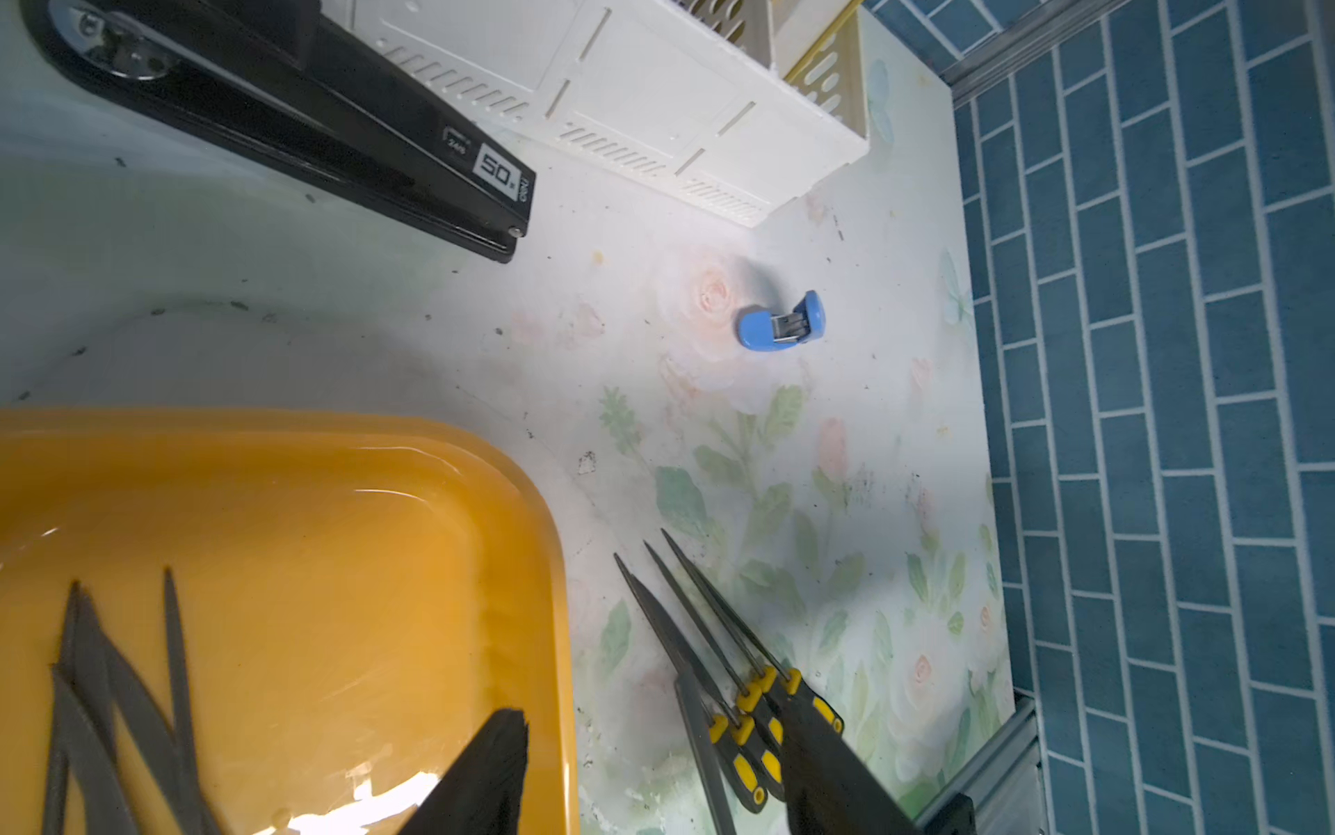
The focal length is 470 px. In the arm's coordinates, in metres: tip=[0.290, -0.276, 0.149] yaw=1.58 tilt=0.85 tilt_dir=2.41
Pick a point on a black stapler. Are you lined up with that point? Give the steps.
Black stapler: at (326, 124)
Spot straight below the gripper: (463, 604)
Gap right in the picture ≈ -0.061 m
Gap up in the picture ≈ 0.160 m
Picture right, in the arm's axes = (cos(yaw), sin(yaw)) = (cos(1.58), sin(1.58)) = (-0.009, 1.000)
Picture up, in the arm's axes = (-sin(yaw), cos(yaw)) = (-1.000, -0.009)
Move = gap right × picture right + gap up × picture up = -0.061 × (-0.009, 1.000) + 0.160 × (-1.000, -0.009) = (-0.159, -0.062) m
New position = tip + move = (0.290, -0.276) + (-0.159, -0.062) = (0.131, -0.338) m
Length of the move = √((-0.159)² + (-0.062)²) = 0.171 m
Lined up (within 0.02 m)? 0.171 ≥ 0.02, so no
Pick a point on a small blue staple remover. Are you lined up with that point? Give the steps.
Small blue staple remover: at (783, 326)
Spot straight below the gripper: (463, 604)
Gap right in the picture ≈ 0.201 m
Gap up in the picture ≈ 0.154 m
Picture right, in the arm's axes = (cos(yaw), sin(yaw)) = (cos(1.58), sin(1.58)) = (-0.009, 1.000)
Picture up, in the arm's axes = (-sin(yaw), cos(yaw)) = (-1.000, -0.009)
Move = gap right × picture right + gap up × picture up = 0.201 × (-0.009, 1.000) + 0.154 × (-1.000, -0.009) = (-0.156, 0.200) m
New position = tip + move = (0.290, -0.276) + (-0.156, 0.200) = (0.134, -0.076) m
Length of the move = √((-0.156)² + 0.200²) = 0.254 m
Lined up (within 0.02 m)? 0.254 ≥ 0.02, so no
